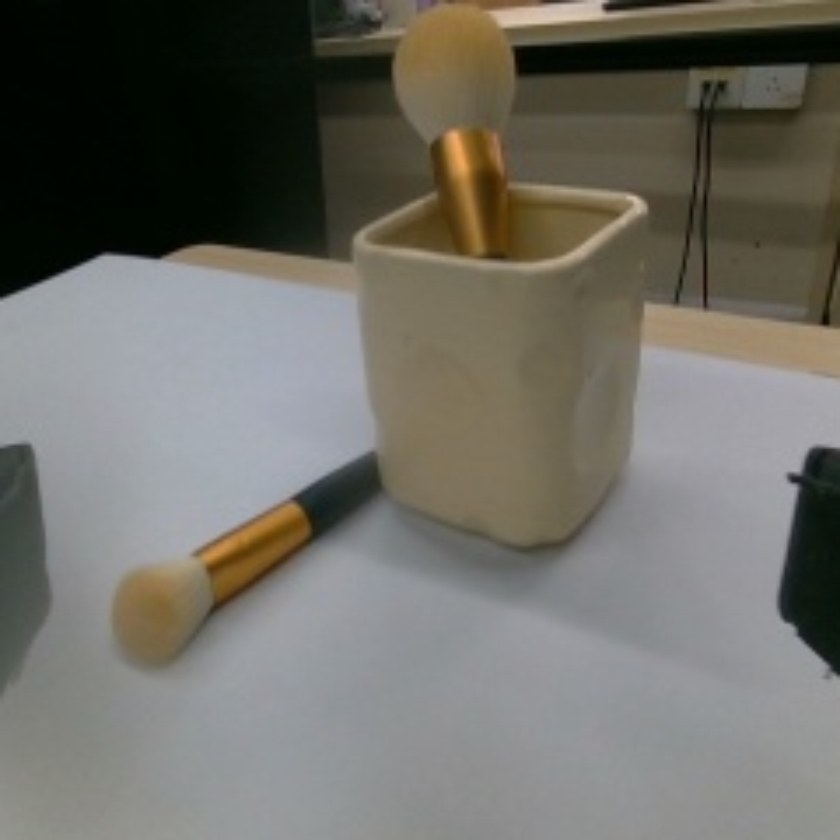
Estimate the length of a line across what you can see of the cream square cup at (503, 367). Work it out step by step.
Physical size ≈ 9.6 cm
Opposite edges: (365, 367), (638, 367)
Size in pixels = 638 - 365 = 273 px
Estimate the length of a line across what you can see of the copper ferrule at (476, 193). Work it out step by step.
Physical size ≈ 2.2 cm
Opposite edges: (442, 199), (504, 189)
Size in pixels = √((504 - 442)² + (199 - 189)²) = 63 px
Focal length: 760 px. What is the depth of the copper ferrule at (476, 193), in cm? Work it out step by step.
Distance = focal length × physical size / size in pixels = 760 × 2.2 / 63 = 26.5 cm
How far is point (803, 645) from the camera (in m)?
0.22
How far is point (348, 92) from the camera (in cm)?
156.2
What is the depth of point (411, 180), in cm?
156.8
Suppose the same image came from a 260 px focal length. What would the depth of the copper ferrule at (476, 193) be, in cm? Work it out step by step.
Distance = focal length × physical size / size in pixels = 260 × 2.2 / 63 = 9.1 cm
